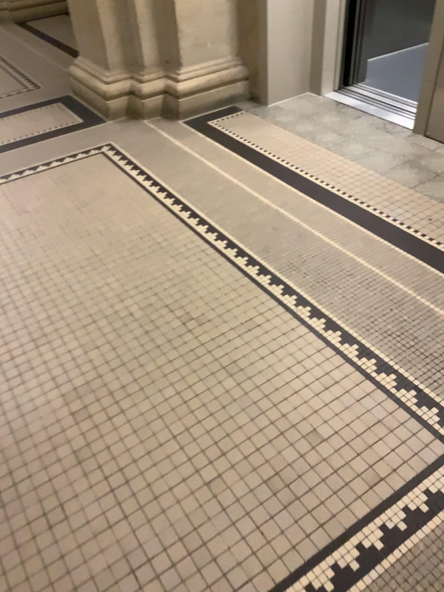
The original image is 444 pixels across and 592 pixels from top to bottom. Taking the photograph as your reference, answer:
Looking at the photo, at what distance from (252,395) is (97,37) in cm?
273

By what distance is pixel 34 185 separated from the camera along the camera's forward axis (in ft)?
9.07

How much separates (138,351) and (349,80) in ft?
10.3

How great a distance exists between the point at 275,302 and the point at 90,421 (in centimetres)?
79

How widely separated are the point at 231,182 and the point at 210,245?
0.57 metres

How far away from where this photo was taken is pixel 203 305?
1.90 m

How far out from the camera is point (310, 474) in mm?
1347

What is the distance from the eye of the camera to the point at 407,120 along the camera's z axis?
3129 millimetres

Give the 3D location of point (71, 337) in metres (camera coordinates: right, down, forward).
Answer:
(-0.55, 0.18, 1.81)

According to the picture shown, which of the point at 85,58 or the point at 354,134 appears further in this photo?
the point at 85,58

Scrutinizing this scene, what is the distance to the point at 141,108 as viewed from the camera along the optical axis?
333cm

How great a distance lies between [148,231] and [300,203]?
75 centimetres

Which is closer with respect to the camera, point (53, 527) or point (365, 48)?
point (53, 527)

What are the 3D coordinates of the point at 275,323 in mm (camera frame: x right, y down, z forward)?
(197, 124, 1805)

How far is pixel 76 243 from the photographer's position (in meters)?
2.29

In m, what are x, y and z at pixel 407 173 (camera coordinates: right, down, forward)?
(0.97, -0.61, 2.58)

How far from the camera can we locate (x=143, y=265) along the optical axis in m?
2.12

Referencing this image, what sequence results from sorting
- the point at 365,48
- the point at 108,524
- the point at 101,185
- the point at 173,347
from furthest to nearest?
1. the point at 365,48
2. the point at 101,185
3. the point at 173,347
4. the point at 108,524

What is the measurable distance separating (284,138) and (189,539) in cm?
240

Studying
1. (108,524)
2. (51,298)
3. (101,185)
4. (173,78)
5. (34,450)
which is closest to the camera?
(108,524)

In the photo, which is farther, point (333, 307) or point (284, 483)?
point (333, 307)

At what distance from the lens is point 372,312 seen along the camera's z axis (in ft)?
5.94

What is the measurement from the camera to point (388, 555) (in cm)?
118
